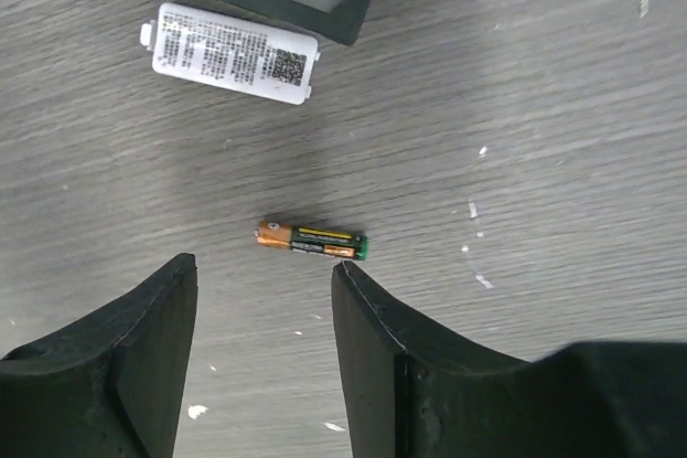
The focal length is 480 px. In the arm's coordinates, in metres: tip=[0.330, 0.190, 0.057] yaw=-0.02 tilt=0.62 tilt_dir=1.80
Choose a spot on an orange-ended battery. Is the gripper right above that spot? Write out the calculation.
Orange-ended battery: pixel (311, 240)
Spot straight below the gripper: (281, 235)
Error right in the picture ~ 0.012 m
Error up in the picture ~ -0.002 m
Picture right, in the arm's axes = (cos(yaw), sin(yaw)) = (cos(-0.02), sin(-0.02)) = (1.000, -0.020)
Picture up, in the arm's axes = (-sin(yaw), cos(yaw)) = (0.020, 1.000)
Move = error right * picture right + error up * picture up = 0.012 * (1.000, -0.020) + (-0.002) * (0.020, 1.000) = (0.012, -0.002) m
Goal = tip + move = (0.330, 0.190) + (0.012, -0.002) = (0.342, 0.188) m
Distance to move = sqrt(0.012**2 + (-0.002)**2) = 0.012 m
Lined up (within 0.02 m)? 0.012 < 0.02, so yes
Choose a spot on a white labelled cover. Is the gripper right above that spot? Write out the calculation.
White labelled cover: pixel (231, 52)
Spot straight below the gripper: (281, 235)
Error right in the picture ~ -0.018 m
Error up in the picture ~ 0.067 m
Picture right, in the arm's axes = (cos(yaw), sin(yaw)) = (cos(-0.02), sin(-0.02)) = (1.000, -0.020)
Picture up, in the arm's axes = (-sin(yaw), cos(yaw)) = (0.020, 1.000)
Move = error right * picture right + error up * picture up = -0.018 * (1.000, -0.020) + 0.067 * (0.020, 1.000) = (-0.017, 0.067) m
Goal = tip + move = (0.330, 0.190) + (-0.017, 0.067) = (0.313, 0.257) m
Distance to move = sqrt((-0.017)**2 + 0.067**2) = 0.069 m
Lined up (within 0.02 m)? 0.069 >= 0.02, so no
